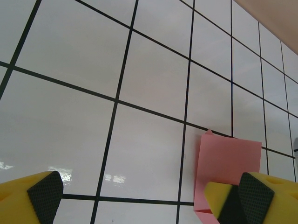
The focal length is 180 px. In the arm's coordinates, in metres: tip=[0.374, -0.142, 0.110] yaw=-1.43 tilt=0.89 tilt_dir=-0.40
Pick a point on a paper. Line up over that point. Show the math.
Paper: at (228, 163)
Spot straight below the gripper: (94, 172)
Error right in the image ≈ 0.168 m
Error up in the image ≈ 0.009 m
Image right, in the arm's axes = (cos(yaw), sin(yaw)) = (cos(-1.43), sin(-1.43)) = (0.140, -0.990)
Image up, in the arm's axes = (-sin(yaw), cos(yaw)) = (0.990, 0.140)
Move = error right × image right + error up × image up = 0.168 × (0.140, -0.990) + 0.009 × (0.990, 0.140) = (0.032, -0.165) m
Goal = tip + move = (0.374, -0.142) + (0.032, -0.165) = (0.406, -0.307) m
Length of the move = √(0.032² + (-0.165)²) = 0.168 m
Lined up to begin with (within 0.02 m)? 0.168 ≥ 0.02, so no
